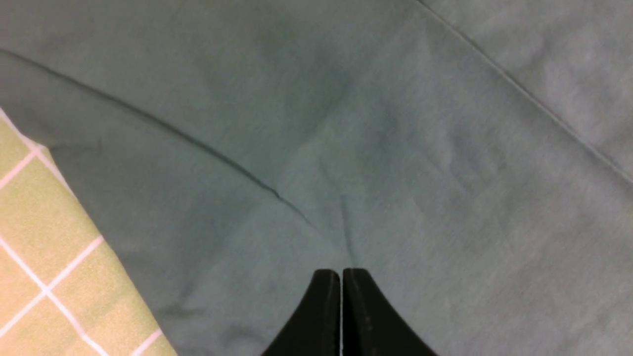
What's the distance from my viewpoint to the spot at (111,196)?
Somewhere near 20.1 centimeters.

What is the direct line distance between the spot at (608,132) and the spot at (111,196)?
It's about 22.2 centimeters.

Please tell me the depth of the spot at (319,256) as seen from the camera.
That's 19.8 centimeters.

If I'm looking through this camera, how far away is the spot at (608,132)?
About 19.8 centimeters.

